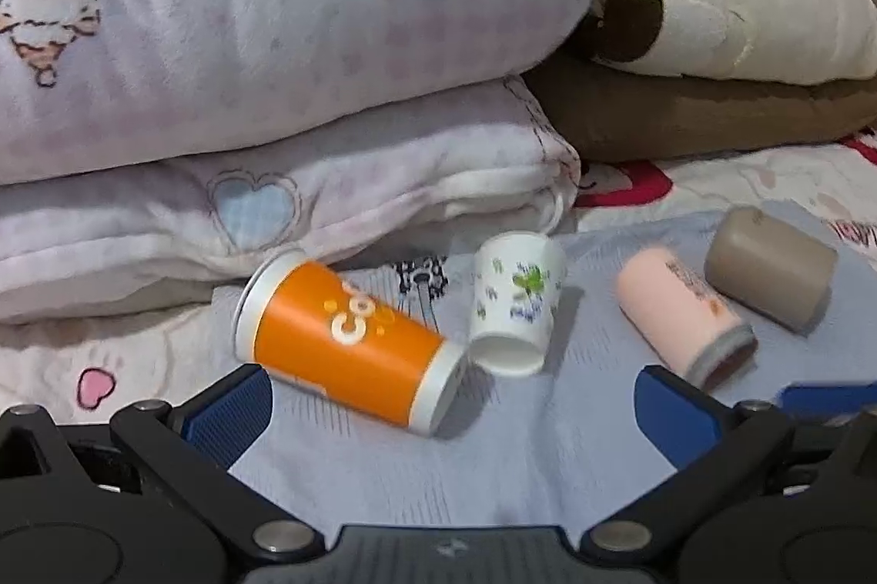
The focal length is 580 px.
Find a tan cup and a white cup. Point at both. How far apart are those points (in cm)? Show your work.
Tan cup: at (768, 269), depth ≈ 41.4 cm
White cup: at (517, 300), depth ≈ 37.5 cm
Gap across the image ≈ 21.3 cm
Depth gap = 41.4 - 37.5 = 3.9 cm
Distance = √(gap across the image² + depth gap²) = √(21.3² + 3.9²) = 21.7 cm
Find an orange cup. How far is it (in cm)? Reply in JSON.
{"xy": [349, 346], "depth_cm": 33.4}
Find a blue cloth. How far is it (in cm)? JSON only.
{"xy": [517, 454], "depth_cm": 34.4}
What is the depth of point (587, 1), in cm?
42.7
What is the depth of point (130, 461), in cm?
8.0
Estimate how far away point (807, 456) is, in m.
0.080
